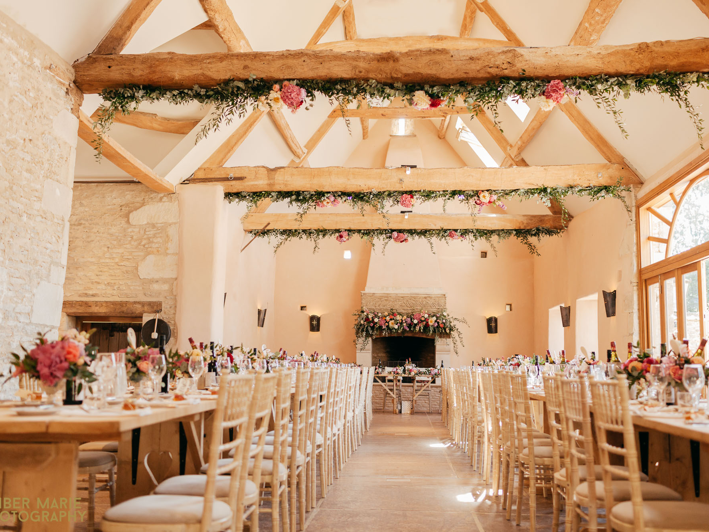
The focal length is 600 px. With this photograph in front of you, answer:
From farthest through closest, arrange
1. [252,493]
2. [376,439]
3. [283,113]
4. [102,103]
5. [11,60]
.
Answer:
[283,113] → [376,439] → [102,103] → [11,60] → [252,493]

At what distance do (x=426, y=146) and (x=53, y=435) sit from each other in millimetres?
12923

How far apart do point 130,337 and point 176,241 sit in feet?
16.8

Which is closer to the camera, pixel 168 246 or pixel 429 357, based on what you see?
pixel 168 246

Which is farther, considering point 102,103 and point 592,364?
point 102,103

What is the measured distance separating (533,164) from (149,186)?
234 inches

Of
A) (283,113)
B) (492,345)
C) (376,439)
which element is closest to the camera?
(376,439)

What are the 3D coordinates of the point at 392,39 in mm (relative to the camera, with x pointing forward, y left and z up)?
(8839, -555, 3340)

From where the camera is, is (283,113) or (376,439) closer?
(376,439)

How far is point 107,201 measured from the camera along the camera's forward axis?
8056mm

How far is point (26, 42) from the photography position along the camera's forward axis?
4.49 m

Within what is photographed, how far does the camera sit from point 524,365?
768cm

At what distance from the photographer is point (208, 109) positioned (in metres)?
7.89

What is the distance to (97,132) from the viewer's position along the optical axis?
585 cm

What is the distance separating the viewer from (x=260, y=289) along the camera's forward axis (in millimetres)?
12751

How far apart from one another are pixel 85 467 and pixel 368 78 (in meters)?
3.46

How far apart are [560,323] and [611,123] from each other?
5.76m

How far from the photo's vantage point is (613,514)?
2207 millimetres

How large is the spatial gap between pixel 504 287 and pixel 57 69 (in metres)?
10.7

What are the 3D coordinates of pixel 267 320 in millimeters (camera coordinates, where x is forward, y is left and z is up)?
(13421, 1926, -1210)

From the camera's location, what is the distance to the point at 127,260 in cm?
798

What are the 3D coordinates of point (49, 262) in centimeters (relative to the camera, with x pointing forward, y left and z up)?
(485, 243, 3)

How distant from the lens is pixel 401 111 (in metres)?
11.0
